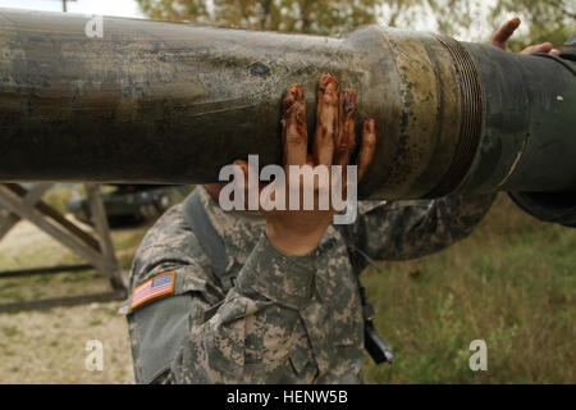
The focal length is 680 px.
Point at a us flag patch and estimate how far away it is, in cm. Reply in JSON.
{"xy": [154, 288], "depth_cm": 101.1}
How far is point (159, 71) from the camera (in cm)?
70.7
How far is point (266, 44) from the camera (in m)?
0.748
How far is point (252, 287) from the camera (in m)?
0.871
